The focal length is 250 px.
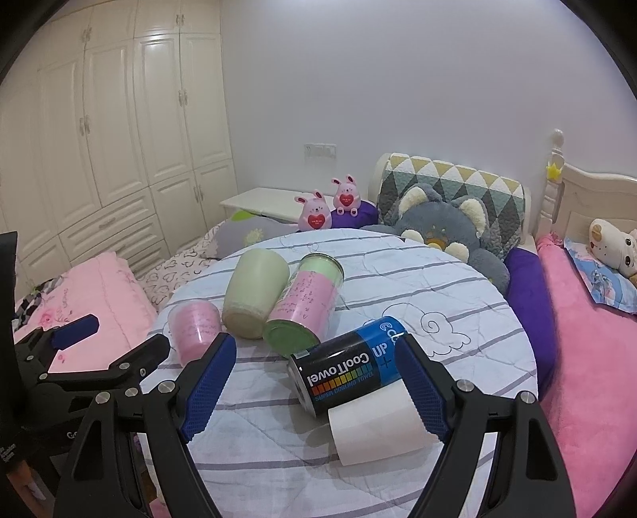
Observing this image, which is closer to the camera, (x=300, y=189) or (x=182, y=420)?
(x=182, y=420)

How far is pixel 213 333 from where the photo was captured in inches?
9.88

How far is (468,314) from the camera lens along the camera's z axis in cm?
29.5

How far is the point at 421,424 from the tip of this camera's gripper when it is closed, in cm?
10.5

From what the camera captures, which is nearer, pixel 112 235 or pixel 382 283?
pixel 382 283

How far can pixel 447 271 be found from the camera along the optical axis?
0.38 metres

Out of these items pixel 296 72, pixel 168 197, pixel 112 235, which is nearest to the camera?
pixel 296 72

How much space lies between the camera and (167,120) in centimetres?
130.9

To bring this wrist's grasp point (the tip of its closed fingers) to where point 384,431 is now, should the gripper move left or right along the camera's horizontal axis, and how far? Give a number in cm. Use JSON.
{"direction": "right", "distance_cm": 4.9}

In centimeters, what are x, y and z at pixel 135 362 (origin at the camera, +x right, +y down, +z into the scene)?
(-10.3, 5.1, 10.7)

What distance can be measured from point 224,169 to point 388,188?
4.871 feet

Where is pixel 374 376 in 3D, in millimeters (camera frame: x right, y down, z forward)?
(52, 90, 196)

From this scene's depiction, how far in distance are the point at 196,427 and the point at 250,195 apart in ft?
5.88

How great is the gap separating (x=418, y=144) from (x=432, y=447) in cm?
122.3

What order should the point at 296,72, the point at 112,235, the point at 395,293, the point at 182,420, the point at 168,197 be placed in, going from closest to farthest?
the point at 182,420 → the point at 395,293 → the point at 296,72 → the point at 112,235 → the point at 168,197

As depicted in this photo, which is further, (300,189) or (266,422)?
(300,189)

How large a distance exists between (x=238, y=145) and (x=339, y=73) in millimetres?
1083

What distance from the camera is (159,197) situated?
4.962 feet

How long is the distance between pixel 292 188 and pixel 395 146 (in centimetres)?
82.5

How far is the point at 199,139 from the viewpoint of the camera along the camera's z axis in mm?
1592

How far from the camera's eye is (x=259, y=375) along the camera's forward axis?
251 millimetres

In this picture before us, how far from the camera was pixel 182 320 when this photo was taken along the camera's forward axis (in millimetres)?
246

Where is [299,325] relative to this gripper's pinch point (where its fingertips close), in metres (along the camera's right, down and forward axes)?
(-0.015, 0.015, 0.107)

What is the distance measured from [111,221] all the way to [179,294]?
1.51m

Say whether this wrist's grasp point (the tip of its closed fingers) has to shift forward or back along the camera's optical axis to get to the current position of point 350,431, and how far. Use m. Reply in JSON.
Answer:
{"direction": "forward", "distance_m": 0.019}

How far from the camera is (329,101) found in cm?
115.6

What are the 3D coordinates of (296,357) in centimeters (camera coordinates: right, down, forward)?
(-1.5, 7.3, 20.6)
